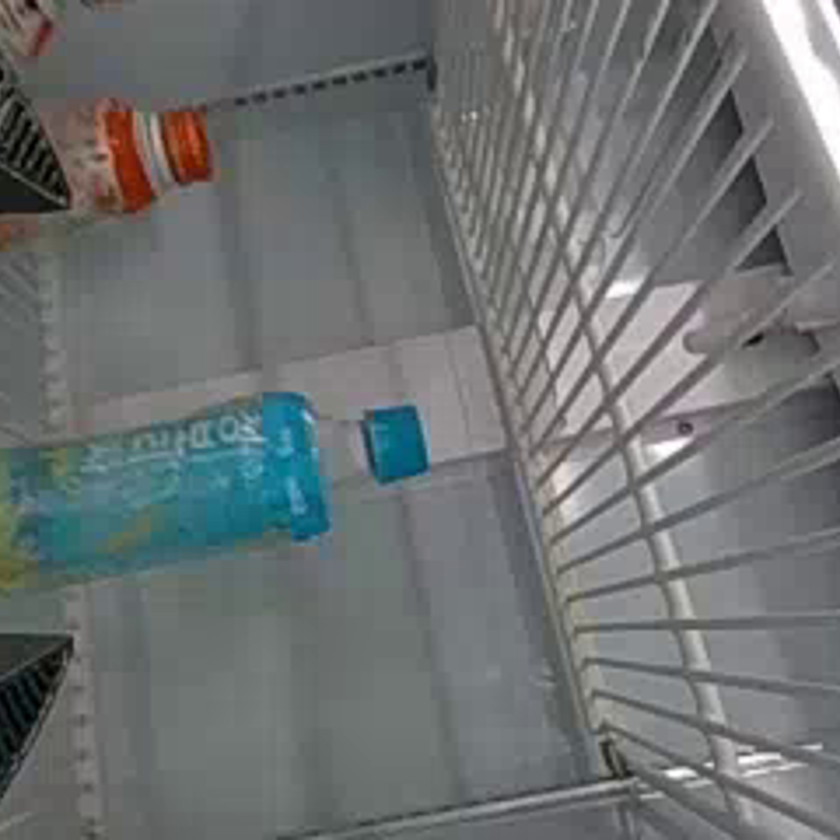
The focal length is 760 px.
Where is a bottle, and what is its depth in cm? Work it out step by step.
Pixel: (138, 498)
Endpoints: (160, 424), (185, 561)
Size in pixels = sqrt((185 - 160)**2 + (561 - 424)**2) = 139 px
Actual size ~ 5.7 cm
Depth = focal length * actual size / size in pixels = 760 * 5.7 / 139 = 31.2 cm
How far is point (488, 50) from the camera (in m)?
0.371
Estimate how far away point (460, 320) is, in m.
0.505
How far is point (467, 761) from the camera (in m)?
0.432
